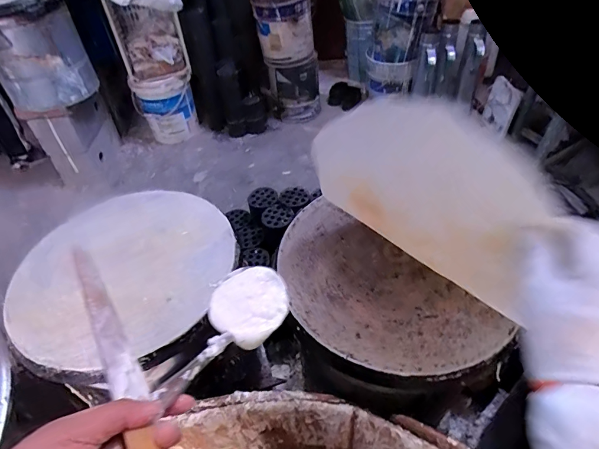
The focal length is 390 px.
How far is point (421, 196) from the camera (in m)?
0.404
